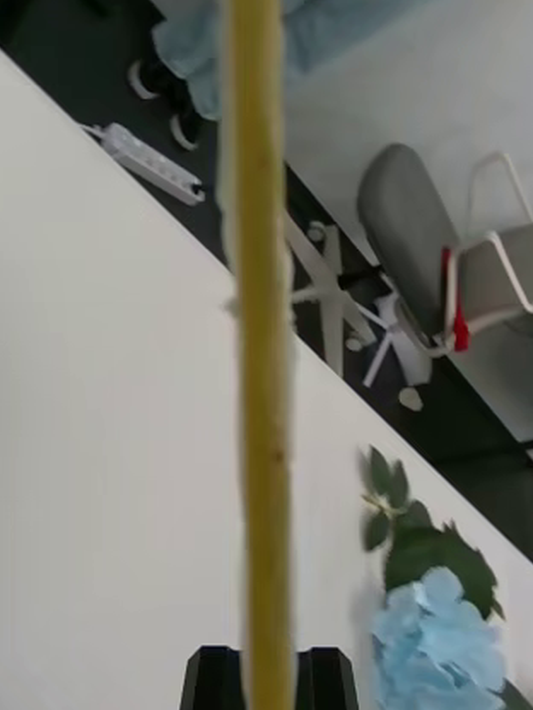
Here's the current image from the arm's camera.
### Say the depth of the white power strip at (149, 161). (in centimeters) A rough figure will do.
It's about 163 cm away.

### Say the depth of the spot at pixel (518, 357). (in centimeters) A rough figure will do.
It's about 297 cm away.

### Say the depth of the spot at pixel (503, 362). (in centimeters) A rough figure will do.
It's about 301 cm away.

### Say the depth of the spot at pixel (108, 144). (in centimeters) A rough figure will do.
It's about 154 cm away.

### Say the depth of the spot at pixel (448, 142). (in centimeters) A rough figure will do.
It's about 211 cm away.

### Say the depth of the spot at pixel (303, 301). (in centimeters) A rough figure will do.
It's about 210 cm away.

